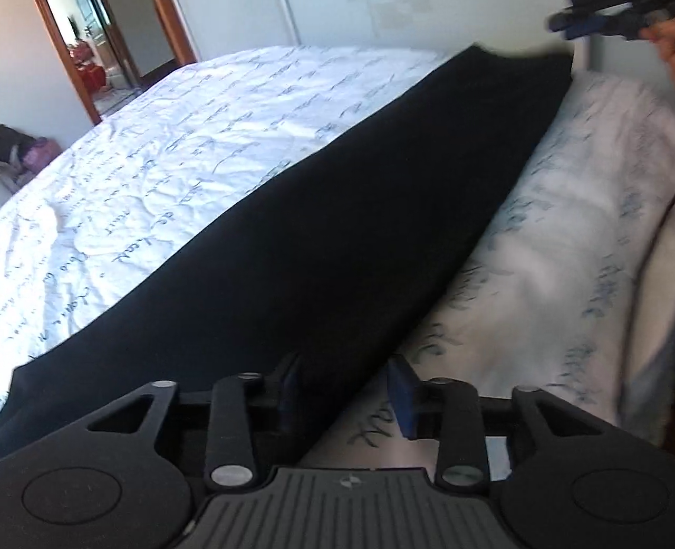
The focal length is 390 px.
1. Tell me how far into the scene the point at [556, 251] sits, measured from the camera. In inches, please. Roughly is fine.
Depth: 7 inches.
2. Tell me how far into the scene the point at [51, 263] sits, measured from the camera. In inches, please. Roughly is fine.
Depth: 13 inches.
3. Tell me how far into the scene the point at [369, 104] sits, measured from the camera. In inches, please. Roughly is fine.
Depth: 14 inches.
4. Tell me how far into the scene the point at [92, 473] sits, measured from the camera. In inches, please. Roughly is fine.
Depth: 2 inches.
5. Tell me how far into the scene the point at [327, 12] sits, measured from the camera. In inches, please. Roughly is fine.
Depth: 31 inches.
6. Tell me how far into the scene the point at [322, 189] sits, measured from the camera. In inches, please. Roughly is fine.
Depth: 9 inches.
